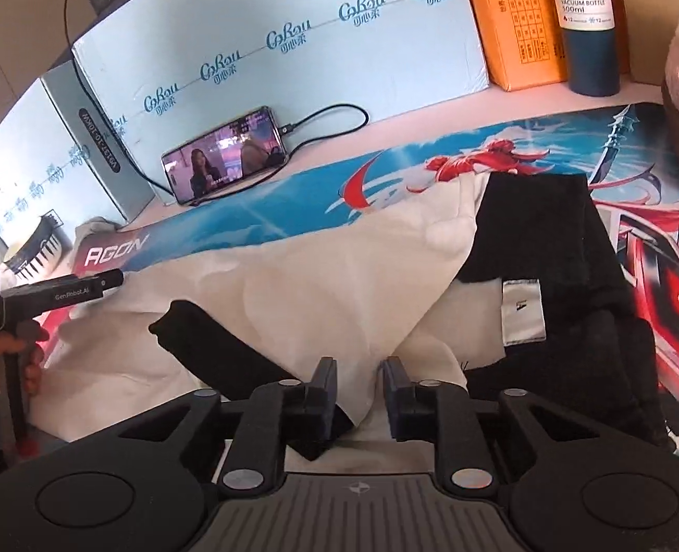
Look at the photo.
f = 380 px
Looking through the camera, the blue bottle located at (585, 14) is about 27.3 centimetres away.
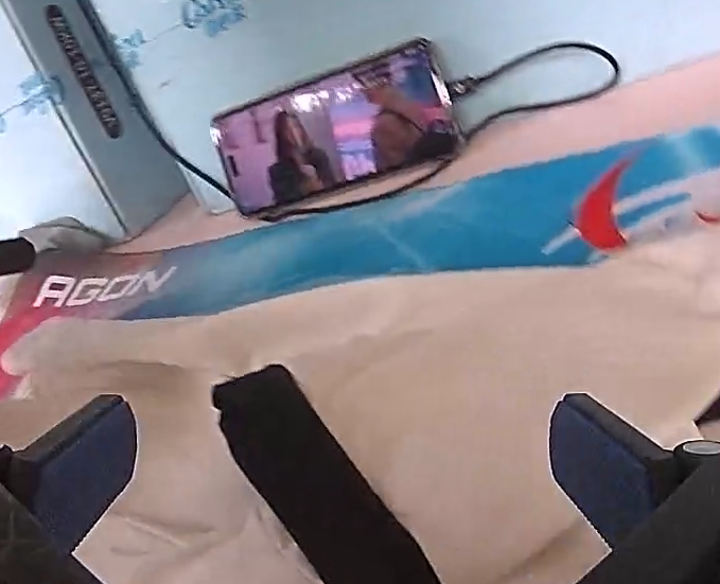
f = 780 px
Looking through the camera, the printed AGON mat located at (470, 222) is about 40.2 centimetres away.
